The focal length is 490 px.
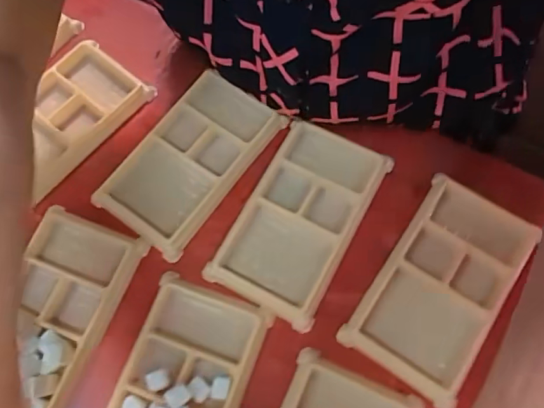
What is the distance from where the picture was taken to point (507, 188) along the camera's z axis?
1.148ft

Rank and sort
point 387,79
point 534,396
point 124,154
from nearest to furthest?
1. point 534,396
2. point 387,79
3. point 124,154

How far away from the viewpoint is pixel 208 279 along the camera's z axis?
335mm

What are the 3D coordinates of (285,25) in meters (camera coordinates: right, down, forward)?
(0.007, -0.098, 0.268)

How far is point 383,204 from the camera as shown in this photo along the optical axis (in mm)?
349

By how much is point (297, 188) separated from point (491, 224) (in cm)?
13.6

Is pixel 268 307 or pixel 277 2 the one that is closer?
pixel 277 2

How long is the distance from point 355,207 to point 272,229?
0.060 meters

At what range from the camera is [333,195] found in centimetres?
35.8

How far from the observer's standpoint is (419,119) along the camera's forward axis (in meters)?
0.345

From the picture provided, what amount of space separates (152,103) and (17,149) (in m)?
0.137

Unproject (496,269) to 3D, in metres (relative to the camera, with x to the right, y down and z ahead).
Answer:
(0.150, 0.044, 0.327)

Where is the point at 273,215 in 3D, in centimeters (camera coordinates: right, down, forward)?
(0.1, 0.8, 34.9)

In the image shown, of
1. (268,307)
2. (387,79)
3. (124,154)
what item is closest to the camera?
(387,79)

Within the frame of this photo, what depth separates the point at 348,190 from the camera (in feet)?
1.130

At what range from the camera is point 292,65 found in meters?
0.284

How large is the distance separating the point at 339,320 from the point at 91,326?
0.162m

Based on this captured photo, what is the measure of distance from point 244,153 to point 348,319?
0.138 meters

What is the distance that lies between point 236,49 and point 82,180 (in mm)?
157

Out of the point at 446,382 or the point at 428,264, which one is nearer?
the point at 446,382

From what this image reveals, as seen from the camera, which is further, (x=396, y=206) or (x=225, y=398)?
(x=396, y=206)

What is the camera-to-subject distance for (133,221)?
0.345 m

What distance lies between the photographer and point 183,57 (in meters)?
0.399
